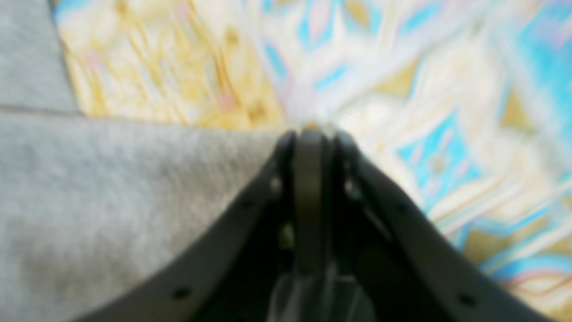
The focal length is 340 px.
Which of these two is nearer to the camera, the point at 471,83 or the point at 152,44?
the point at 471,83

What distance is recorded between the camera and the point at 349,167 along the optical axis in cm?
9.7

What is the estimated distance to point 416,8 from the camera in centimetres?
13.3

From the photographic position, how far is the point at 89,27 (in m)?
0.16

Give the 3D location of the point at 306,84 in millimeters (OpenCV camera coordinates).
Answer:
(9, -31, 138)

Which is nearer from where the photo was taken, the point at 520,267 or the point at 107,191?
the point at 520,267

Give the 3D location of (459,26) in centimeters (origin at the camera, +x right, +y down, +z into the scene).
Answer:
(6.9, -5.4, 12.9)

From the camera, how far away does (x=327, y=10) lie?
14.0 centimetres

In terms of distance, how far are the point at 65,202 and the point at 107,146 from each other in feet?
0.09

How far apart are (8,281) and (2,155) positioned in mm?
50

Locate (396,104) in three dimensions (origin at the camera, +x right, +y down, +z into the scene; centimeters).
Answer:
(4.4, -2.3, 13.1)

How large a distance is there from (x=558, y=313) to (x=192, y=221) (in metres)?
0.14

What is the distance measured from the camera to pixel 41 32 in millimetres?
164

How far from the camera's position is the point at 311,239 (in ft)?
0.32

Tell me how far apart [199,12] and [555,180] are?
0.522ft

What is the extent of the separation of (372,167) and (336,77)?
2.13 inches

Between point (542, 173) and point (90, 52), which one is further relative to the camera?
point (90, 52)

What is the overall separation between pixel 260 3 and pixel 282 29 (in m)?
0.01

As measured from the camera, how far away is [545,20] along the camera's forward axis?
12.3 cm

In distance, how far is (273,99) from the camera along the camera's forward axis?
14.0cm

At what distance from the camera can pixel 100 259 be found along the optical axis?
0.449ft
